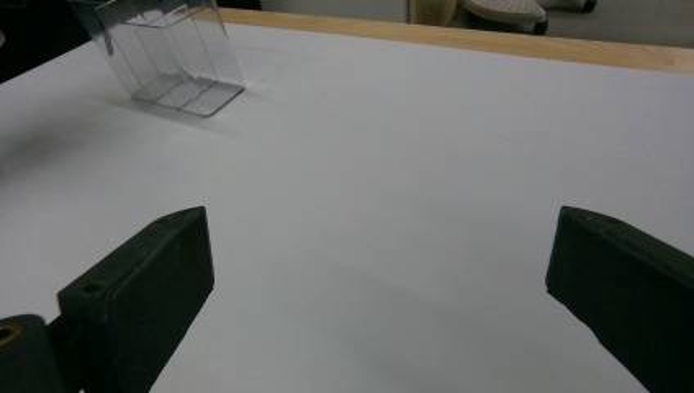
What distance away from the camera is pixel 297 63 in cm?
39.0

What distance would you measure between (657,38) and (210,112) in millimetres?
1882

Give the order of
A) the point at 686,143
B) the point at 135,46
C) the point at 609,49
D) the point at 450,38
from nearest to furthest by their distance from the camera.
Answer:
the point at 686,143
the point at 135,46
the point at 609,49
the point at 450,38

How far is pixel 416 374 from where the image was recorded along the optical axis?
0.530ft

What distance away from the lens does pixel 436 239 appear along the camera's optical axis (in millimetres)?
211

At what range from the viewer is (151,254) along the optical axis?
0.223 ft

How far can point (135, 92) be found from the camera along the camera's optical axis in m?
0.369

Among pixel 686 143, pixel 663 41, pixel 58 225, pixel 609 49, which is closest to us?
pixel 686 143

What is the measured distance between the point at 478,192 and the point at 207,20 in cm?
26.0

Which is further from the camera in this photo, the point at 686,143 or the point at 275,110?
the point at 275,110

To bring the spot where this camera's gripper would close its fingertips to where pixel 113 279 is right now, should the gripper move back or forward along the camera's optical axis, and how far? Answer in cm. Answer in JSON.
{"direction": "back", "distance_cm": 5.2}

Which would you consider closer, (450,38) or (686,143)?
(686,143)

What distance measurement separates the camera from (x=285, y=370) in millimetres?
170

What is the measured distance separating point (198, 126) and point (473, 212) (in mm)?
251

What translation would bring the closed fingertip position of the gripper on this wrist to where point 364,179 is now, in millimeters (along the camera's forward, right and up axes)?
(141, 4, 18)

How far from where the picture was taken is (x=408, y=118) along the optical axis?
0.974 ft

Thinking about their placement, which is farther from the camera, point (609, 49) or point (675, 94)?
point (609, 49)

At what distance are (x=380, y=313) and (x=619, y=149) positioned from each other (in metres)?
0.202

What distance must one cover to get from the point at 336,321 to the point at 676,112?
29.1 centimetres

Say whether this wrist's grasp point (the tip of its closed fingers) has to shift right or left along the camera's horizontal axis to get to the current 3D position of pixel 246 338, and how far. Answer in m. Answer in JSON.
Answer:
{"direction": "left", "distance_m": 0.061}

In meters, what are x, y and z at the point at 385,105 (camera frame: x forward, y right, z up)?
(0.313, 0.034, 0.080)

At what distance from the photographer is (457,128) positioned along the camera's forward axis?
280mm

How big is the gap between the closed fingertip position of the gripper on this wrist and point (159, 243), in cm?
6.2

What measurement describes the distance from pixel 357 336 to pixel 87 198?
0.787ft

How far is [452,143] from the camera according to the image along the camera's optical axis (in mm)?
269

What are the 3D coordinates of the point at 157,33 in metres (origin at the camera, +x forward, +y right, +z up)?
(0.282, -0.151, 0.130)

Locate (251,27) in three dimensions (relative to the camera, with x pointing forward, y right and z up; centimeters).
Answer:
(48.4, -13.0, 23.1)
